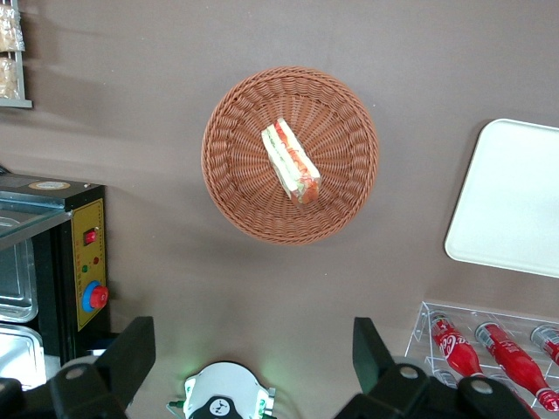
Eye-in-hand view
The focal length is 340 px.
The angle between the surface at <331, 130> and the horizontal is 1°.
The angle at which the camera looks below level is 74°.
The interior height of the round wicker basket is 1.8 inches.
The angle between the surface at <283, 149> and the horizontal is 51°.
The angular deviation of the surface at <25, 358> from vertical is 88°.
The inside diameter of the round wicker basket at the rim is 10.8 inches.
